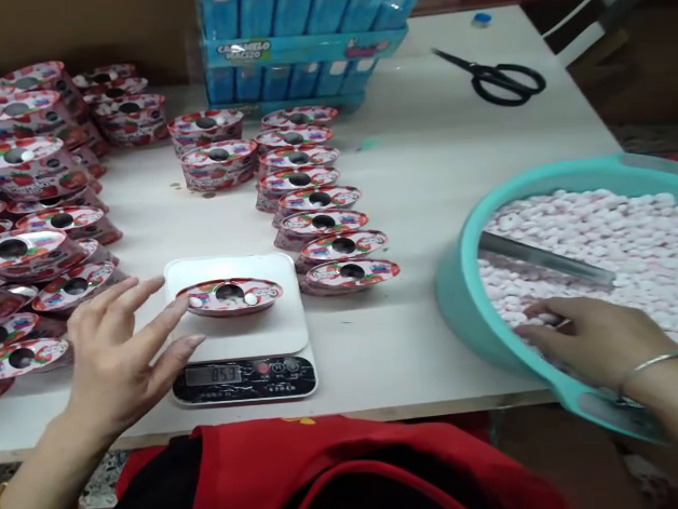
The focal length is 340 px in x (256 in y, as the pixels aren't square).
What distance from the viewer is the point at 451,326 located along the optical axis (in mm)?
419

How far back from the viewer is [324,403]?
13.54 inches

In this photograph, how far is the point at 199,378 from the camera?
0.30m

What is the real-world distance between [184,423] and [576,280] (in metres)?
0.46

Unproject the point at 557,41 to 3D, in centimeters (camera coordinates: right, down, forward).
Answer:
(31.3, -43.7, 71.8)

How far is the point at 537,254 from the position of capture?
0.42 m

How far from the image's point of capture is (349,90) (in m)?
0.50

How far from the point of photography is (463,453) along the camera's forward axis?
16.5 cm

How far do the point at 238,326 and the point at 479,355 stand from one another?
263 millimetres

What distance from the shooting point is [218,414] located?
1.001 ft

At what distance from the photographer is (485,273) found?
39.9 centimetres

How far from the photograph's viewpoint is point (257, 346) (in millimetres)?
322

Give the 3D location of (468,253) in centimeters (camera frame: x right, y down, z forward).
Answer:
(10.0, 0.1, 33.9)

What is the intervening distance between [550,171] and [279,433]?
0.39m

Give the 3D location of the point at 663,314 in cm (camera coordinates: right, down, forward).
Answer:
(29.7, 8.3, 44.4)
